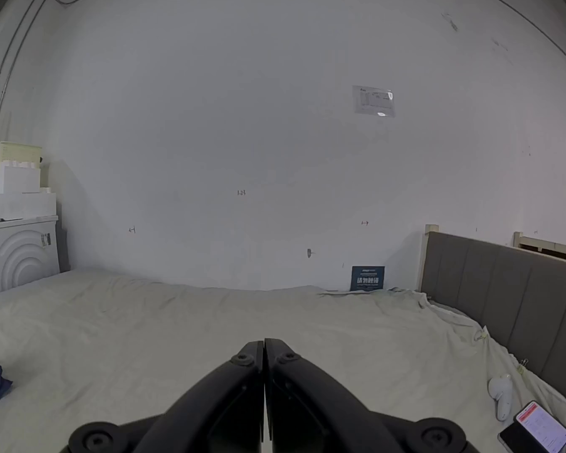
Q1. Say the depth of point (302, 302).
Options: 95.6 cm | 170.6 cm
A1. 95.6 cm

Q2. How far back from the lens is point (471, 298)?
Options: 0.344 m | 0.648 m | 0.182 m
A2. 0.648 m

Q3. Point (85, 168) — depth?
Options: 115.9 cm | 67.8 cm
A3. 115.9 cm

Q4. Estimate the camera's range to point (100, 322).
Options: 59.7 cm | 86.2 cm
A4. 59.7 cm

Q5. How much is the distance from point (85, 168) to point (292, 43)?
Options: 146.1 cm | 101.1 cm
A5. 146.1 cm

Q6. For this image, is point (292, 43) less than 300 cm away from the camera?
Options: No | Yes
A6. Yes

